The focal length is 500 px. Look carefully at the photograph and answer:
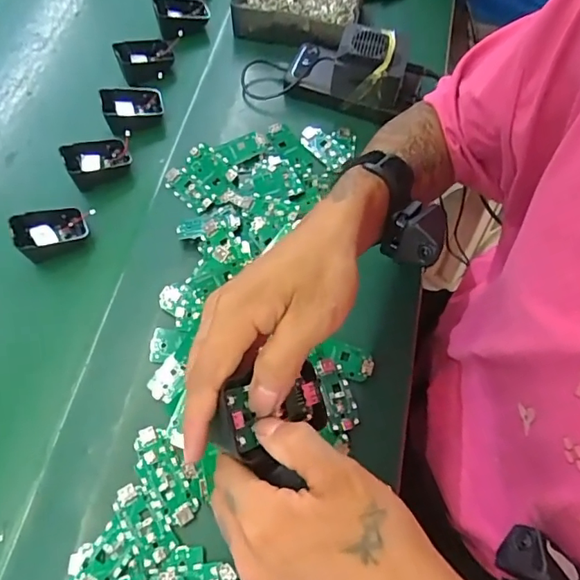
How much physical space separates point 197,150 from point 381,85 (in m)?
0.22

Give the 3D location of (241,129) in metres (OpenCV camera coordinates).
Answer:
(-0.059, -0.194, 0.610)

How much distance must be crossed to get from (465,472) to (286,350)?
31.0 cm

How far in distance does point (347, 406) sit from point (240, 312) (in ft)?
0.76

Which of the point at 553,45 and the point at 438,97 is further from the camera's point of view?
the point at 438,97

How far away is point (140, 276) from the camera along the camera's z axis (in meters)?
0.52

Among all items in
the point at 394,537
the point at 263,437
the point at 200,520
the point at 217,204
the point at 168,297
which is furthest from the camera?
the point at 217,204

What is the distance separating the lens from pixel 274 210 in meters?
0.51

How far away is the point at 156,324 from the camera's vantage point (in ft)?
1.58

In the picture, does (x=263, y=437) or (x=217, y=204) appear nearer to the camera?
(x=263, y=437)

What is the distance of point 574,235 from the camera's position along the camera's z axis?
28.8 cm

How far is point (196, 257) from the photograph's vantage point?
1.677 feet

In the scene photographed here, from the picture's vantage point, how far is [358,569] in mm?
226

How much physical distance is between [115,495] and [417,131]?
1.267ft

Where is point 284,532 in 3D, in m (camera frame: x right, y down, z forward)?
(-0.002, 0.110, 0.229)

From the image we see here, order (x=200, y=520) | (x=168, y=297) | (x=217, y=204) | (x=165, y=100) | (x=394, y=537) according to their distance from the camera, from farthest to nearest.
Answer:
(x=165, y=100) → (x=217, y=204) → (x=168, y=297) → (x=200, y=520) → (x=394, y=537)

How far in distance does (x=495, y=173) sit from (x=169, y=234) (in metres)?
0.32

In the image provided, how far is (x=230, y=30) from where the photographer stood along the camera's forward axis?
0.66 metres

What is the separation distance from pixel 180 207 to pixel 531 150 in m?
0.35

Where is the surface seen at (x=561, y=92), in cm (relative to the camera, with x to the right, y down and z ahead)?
(16.3, -11.9, 30.3)

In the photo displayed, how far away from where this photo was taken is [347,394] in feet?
1.51

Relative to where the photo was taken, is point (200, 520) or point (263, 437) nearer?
point (263, 437)

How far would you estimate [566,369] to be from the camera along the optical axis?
29.9cm
